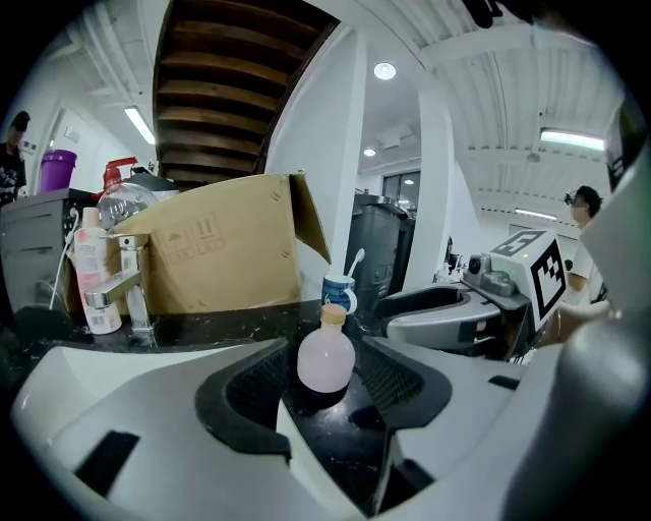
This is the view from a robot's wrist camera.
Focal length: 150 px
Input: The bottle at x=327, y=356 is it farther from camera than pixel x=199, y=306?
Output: nope
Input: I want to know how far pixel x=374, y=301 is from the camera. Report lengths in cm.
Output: 103.3
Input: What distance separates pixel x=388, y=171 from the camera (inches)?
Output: 231.3
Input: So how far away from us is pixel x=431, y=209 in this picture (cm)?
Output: 104.8
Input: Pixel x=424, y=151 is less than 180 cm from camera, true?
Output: yep
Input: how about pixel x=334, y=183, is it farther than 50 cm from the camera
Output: yep
